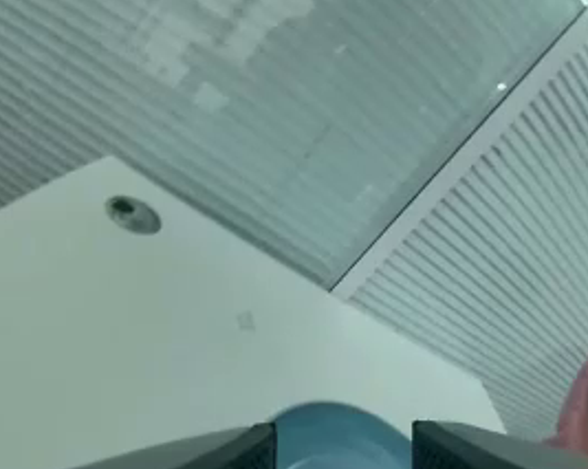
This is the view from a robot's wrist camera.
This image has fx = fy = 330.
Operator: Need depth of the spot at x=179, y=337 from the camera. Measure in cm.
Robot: I'd estimate 27.5 centimetres.
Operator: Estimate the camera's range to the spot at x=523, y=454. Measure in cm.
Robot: Depth: 5.3 centimetres.
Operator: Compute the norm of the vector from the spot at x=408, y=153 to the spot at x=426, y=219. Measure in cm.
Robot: Best guess: 11.0 centimetres.
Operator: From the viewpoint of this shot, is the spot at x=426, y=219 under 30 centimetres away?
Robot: no
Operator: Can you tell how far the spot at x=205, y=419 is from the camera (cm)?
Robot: The spot at x=205, y=419 sits about 22.6 centimetres away.
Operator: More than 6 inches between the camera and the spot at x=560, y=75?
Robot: yes
